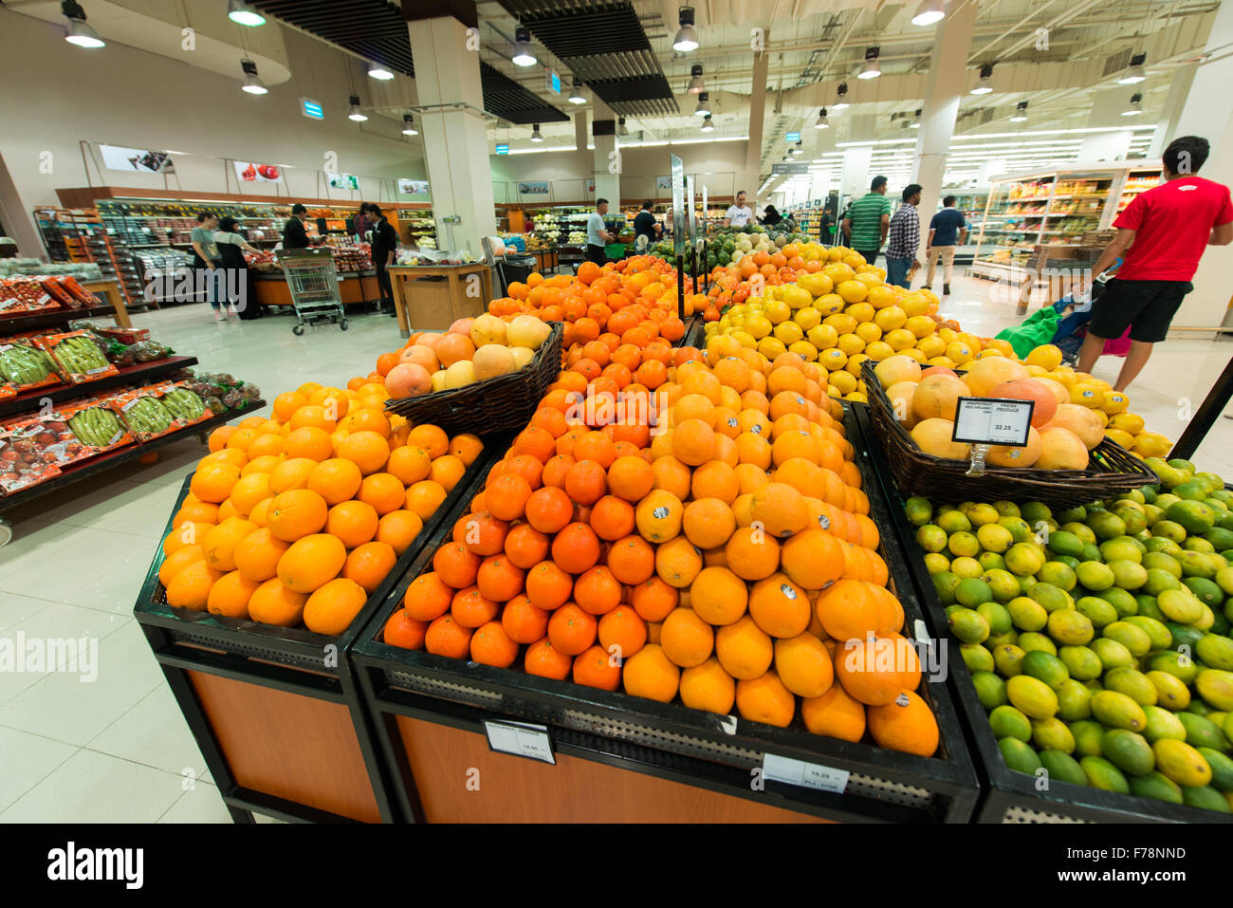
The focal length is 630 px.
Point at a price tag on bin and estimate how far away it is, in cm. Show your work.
Position in the image: (990, 426)
Opposite edges: (954, 440), (1035, 406)
Span in the image = sqrt((1035 - 954)^2 + (440 - 406)^2) = 88 px
True span ≈ 12.9 cm
Distance from the camera = focal length * true span / span in the image = 630 * 12.9 / 88 = 92.4 cm
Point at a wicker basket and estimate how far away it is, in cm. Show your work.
Position in the image: (999, 480)
Opposite edges: (886, 446), (1159, 480)
Span in the image = sqrt((1159 - 886)^2 + (480 - 446)^2) = 275 px
True span ≈ 45.2 cm
Distance from the camera = focal length * true span / span in the image = 630 * 45.2 / 275 = 103.5 cm
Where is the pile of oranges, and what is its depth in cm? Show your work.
Position in the image: (685, 550)
Opposite edges: (472, 506), (896, 600)
Span in the image = sqrt((896 - 472)^2 + (600 - 506)^2) = 434 px
True span ≈ 63.8 cm
Distance from the camera = focal length * true span / span in the image = 630 * 63.8 / 434 = 92.6 cm
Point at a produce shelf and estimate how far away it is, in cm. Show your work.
Position in the image: (648, 733)
Opposite edges: (371, 709), (968, 758)
Span in the image = sqrt((968 - 371)^2 + (758 - 709)^2) = 599 px
True span ≈ 81.9 cm
Distance from the camera = focal length * true span / span in the image = 630 * 81.9 / 599 = 86.1 cm
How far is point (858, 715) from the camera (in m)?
0.795
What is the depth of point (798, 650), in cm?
80.9
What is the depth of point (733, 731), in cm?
79.3
